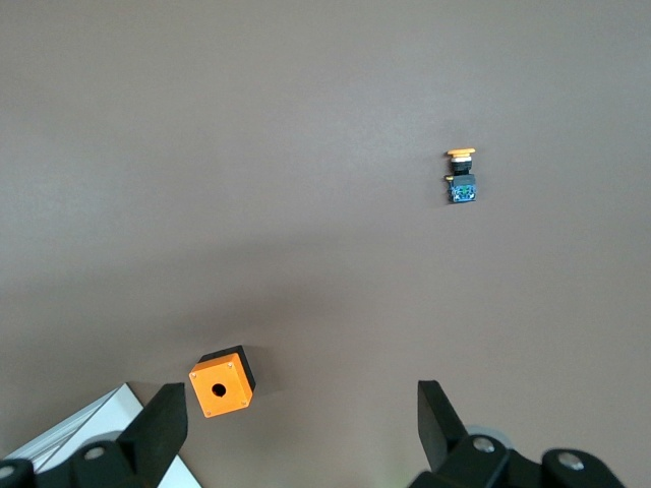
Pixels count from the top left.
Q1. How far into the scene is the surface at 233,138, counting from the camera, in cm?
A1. 59.2 cm

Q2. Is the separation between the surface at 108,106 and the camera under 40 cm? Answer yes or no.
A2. no

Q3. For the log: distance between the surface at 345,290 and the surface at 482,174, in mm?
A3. 275 mm

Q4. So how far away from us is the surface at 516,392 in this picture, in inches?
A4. 25.6 in

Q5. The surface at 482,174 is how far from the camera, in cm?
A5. 59.4 cm

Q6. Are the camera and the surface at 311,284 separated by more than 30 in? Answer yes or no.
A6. no

